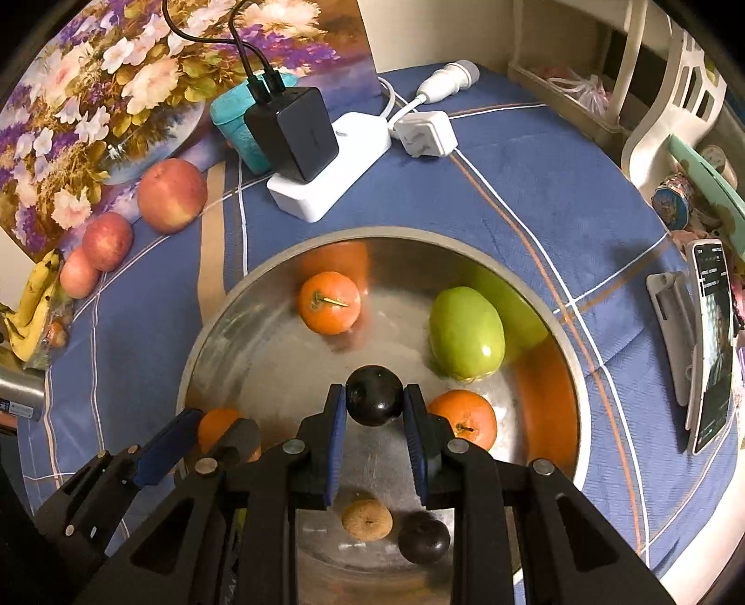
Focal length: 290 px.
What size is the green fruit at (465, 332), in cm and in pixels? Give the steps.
True span ≈ 4.8 cm
Edges: (458, 286), (473, 378)
Apparent span = sqrt((473 - 458)^2 + (378 - 286)^2) = 93 px
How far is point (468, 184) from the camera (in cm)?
20.5
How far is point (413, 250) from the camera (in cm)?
16.1
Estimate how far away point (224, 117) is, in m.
0.17
